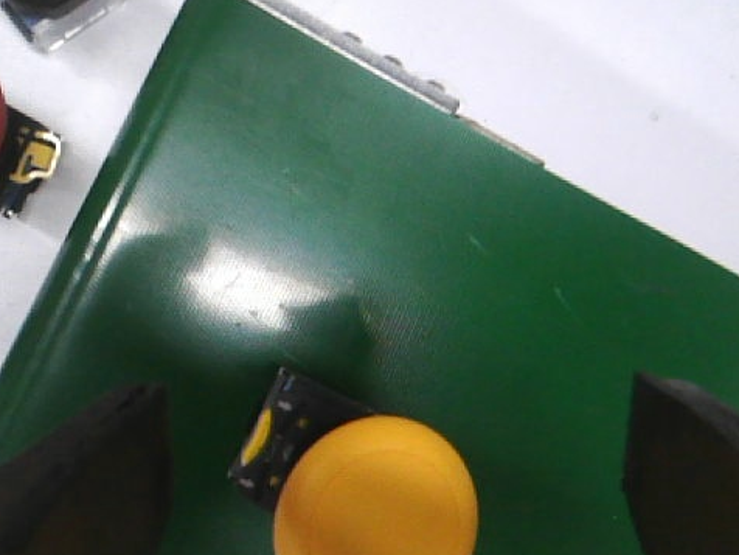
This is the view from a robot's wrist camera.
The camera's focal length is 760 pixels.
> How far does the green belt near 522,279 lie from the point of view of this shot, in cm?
22.4 centimetres.
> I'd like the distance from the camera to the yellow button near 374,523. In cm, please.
14.8 centimetres.
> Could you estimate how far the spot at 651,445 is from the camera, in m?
0.104 metres.
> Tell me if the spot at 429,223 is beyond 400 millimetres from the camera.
No.
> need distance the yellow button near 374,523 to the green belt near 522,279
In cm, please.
10.0 centimetres.
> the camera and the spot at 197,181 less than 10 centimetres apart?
No.
